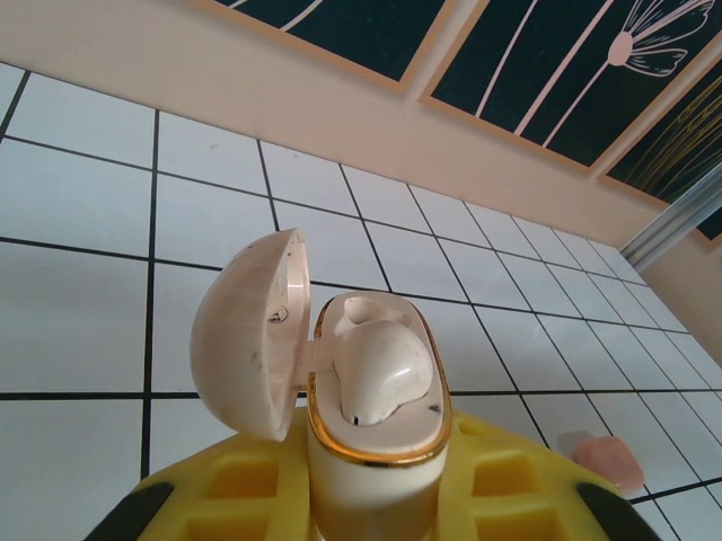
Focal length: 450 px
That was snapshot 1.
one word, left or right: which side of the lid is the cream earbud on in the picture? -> Right.
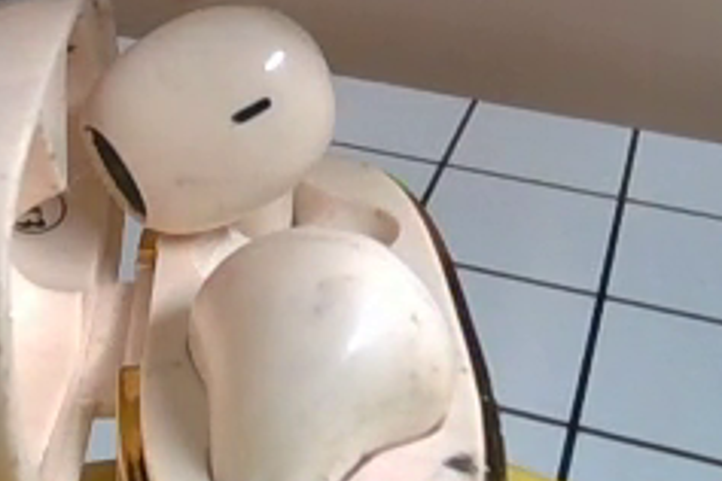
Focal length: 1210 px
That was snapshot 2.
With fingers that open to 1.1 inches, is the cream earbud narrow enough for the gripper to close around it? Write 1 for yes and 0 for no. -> 1
